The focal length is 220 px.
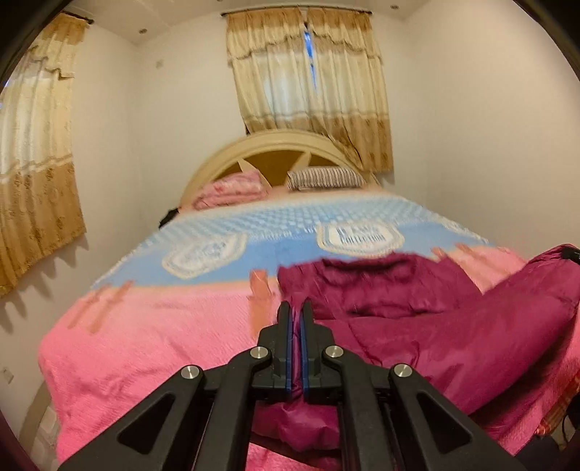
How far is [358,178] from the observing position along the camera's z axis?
1663 millimetres

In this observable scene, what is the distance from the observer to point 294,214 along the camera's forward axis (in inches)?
45.23

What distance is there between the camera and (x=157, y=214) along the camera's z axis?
2.014 metres

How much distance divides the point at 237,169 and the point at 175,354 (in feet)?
6.003

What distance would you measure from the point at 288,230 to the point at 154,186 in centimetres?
178.8

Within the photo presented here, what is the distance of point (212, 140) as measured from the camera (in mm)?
1795

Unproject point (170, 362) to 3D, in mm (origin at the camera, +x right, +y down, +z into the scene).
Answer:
(-226, 206, 333)

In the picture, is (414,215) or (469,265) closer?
(469,265)

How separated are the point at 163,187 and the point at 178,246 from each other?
56.99 inches

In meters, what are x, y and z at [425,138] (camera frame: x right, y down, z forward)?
(1.380, -1.165, 1.802)

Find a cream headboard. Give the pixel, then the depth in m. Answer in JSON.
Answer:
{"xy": [276, 152], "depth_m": 1.857}

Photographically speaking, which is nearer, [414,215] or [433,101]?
[414,215]

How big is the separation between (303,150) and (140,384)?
6.512 feet

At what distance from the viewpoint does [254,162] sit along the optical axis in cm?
187.9

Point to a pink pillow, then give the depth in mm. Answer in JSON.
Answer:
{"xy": [232, 188], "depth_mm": 1554}

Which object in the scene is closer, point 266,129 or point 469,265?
point 469,265

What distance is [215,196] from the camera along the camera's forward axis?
5.008 feet

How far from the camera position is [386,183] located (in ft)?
6.700

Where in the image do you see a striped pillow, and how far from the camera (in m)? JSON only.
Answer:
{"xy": [326, 178], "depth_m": 1.682}

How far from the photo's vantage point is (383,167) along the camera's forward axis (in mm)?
1939

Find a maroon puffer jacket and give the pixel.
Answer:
(453, 319)
